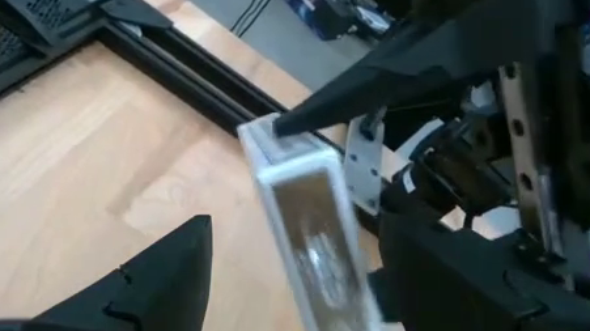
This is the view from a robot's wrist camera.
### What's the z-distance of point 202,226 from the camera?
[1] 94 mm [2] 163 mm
[1] 94 mm

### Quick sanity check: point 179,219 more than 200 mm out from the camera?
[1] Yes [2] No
[1] Yes

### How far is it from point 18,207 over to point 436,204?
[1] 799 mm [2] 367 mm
[2] 367 mm

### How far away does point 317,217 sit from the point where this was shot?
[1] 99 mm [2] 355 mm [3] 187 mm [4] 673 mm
[1] 99 mm

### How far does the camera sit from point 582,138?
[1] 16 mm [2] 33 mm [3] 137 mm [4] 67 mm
[3] 137 mm

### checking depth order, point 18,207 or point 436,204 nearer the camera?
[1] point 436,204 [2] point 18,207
[2] point 18,207

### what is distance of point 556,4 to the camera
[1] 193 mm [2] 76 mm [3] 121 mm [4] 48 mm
[3] 121 mm

